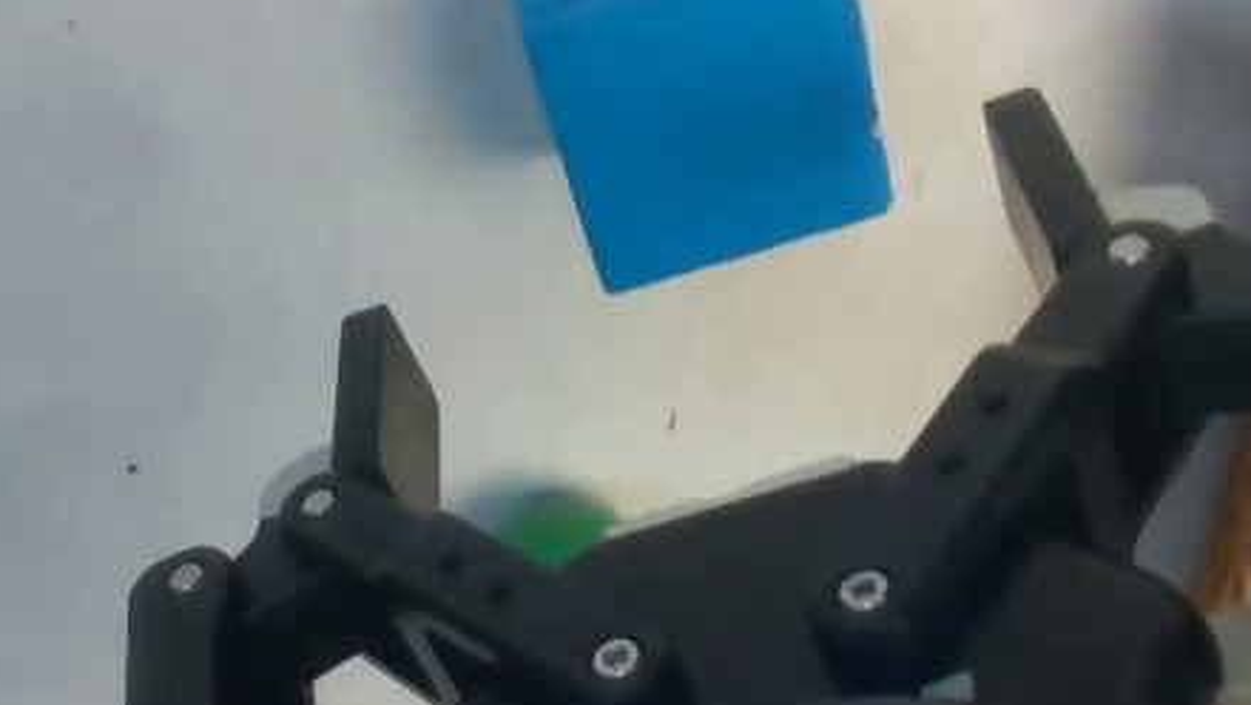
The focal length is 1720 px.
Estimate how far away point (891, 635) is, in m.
0.132
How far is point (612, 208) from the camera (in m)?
0.274
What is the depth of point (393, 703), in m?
0.413
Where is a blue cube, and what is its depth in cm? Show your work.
Location: (695, 49)
Opposite edges: (544, 105), (861, 1)
Apparent size = √((861 - 544)² + (105 - 1)²) = 334 px
True size ≈ 4.9 cm
Distance = focal length · true size / apparent size = 1720 · 4.9 / 334 = 25.2 cm
